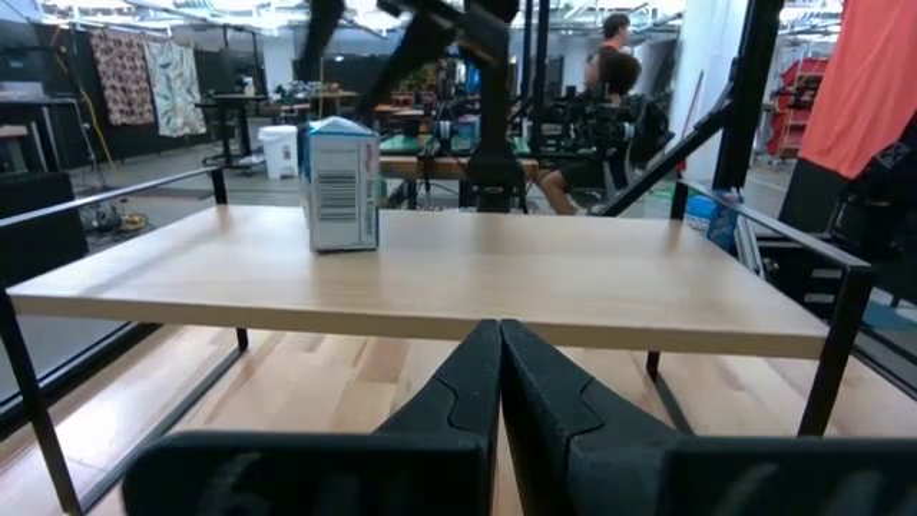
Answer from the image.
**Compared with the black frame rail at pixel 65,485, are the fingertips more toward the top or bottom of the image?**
top

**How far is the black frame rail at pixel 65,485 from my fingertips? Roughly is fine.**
334 millimetres

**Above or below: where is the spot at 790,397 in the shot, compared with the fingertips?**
below

